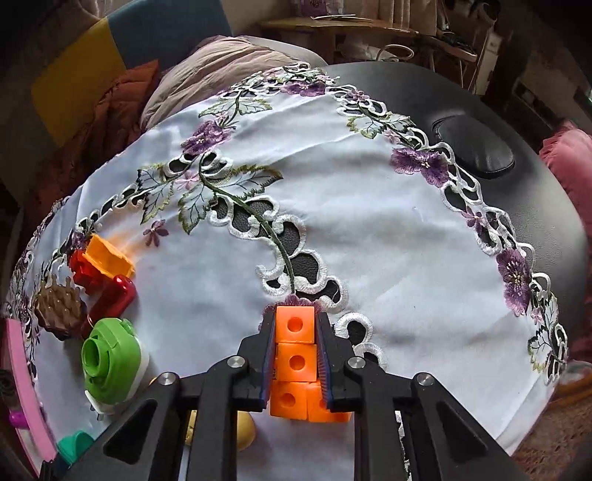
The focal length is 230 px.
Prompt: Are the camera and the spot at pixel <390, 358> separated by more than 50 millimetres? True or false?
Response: true

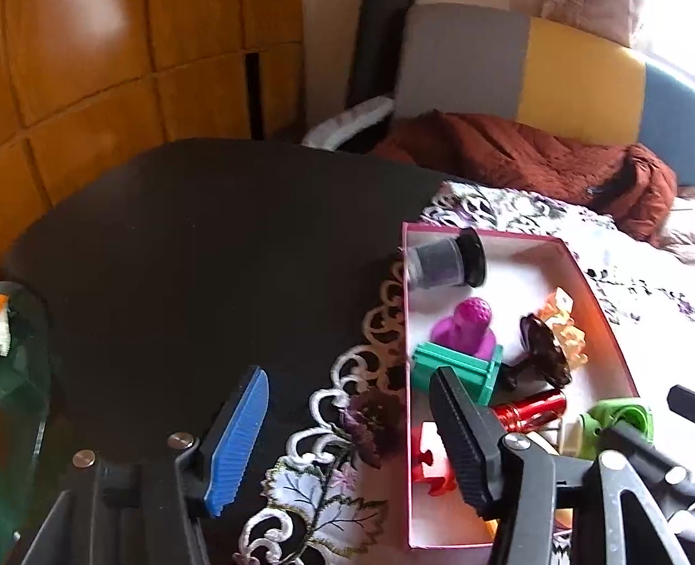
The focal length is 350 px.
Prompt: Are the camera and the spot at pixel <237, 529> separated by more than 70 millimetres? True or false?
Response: true

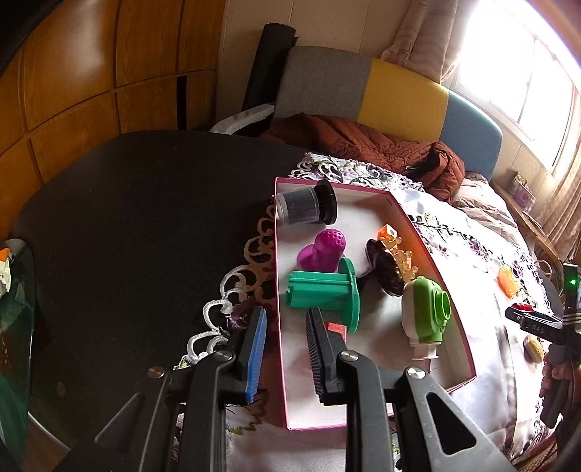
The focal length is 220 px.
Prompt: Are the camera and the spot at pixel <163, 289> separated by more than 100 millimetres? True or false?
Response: true

